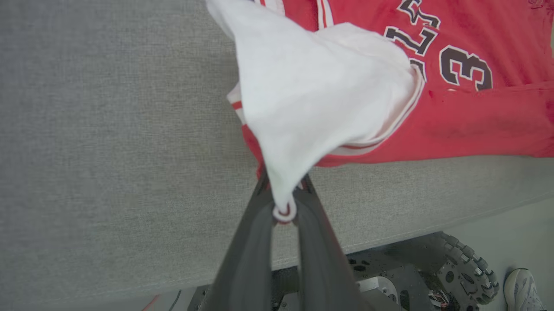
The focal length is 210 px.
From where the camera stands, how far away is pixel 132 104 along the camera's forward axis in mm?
154

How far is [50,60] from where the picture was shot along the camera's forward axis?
0.143m

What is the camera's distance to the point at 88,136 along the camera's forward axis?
14.7 cm

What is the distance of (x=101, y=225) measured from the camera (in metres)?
0.152

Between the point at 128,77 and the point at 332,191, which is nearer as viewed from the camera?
the point at 128,77

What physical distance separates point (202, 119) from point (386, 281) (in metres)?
0.497

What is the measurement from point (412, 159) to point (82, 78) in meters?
0.287

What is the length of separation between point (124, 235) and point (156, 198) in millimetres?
38

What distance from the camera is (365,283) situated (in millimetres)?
418

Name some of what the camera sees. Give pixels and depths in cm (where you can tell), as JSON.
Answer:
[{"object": "shoe", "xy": [526, 289]}, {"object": "wheel", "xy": [469, 270], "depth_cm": 43.0}]

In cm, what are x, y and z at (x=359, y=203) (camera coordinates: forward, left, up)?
(20.0, -7.9, -5.2)

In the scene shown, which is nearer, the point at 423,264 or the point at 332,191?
the point at 332,191

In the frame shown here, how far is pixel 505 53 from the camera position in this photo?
0.233 meters

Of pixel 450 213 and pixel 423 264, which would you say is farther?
pixel 423 264

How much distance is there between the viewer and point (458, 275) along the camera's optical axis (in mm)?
439

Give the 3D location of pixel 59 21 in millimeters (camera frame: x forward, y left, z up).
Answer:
(145, 161, 95)

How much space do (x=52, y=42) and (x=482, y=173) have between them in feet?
1.408

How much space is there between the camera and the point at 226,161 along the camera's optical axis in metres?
0.169
